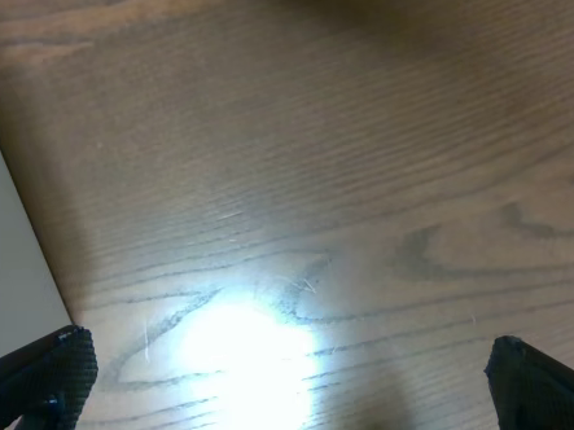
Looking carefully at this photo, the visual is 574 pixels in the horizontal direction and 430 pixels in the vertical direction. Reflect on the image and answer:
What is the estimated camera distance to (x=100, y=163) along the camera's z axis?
0.923 ft

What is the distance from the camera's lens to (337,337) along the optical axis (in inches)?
12.08

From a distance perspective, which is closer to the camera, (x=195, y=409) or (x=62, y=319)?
(x=62, y=319)

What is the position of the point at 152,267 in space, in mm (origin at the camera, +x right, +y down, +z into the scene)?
(-94, 37, 294)

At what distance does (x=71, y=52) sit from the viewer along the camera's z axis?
0.269 meters

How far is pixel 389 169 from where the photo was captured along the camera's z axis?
0.287 meters

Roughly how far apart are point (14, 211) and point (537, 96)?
356mm

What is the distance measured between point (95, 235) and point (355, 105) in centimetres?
19.8

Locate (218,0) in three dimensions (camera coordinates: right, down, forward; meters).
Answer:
(-0.044, -0.137, 0.266)

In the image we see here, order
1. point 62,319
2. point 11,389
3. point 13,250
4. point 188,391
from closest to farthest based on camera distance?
1. point 11,389
2. point 13,250
3. point 62,319
4. point 188,391

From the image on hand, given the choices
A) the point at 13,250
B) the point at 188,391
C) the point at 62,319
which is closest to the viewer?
the point at 13,250

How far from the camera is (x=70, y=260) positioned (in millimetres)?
292

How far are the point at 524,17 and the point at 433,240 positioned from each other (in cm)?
15.9

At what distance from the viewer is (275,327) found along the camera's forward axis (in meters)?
0.304

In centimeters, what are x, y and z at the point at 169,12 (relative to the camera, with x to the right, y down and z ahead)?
(-7.5, -13.0, 26.6)

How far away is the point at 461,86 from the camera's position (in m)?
0.279

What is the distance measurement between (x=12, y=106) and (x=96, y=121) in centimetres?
5.5

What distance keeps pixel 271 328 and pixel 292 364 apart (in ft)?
0.106

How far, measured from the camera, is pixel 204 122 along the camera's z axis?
10.97 inches

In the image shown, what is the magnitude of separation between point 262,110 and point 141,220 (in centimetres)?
11.1

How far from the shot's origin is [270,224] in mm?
292

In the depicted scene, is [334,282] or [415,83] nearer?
[415,83]

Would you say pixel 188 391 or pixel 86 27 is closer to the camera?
pixel 86 27
